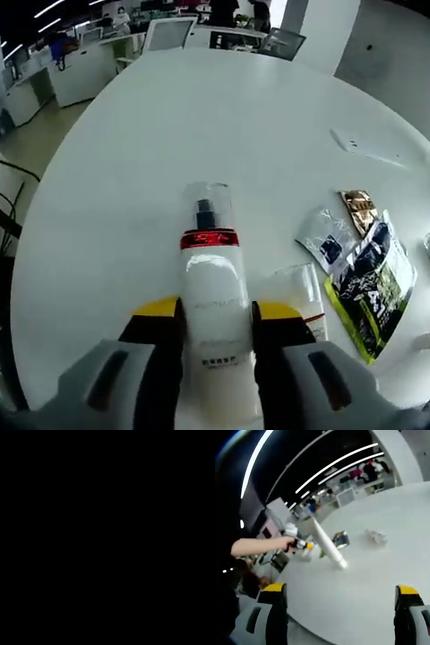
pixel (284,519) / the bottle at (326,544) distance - 455.4 centimeters.
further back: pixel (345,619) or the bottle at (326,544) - The bottle at (326,544).
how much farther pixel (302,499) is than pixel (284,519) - 105.8 centimeters.
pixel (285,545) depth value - 46.3 centimeters.
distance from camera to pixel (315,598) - 25.6 centimeters.
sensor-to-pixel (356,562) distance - 27.9 centimeters.
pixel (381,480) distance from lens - 185.5 centimeters.
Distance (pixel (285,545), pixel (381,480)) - 272.9 centimeters.
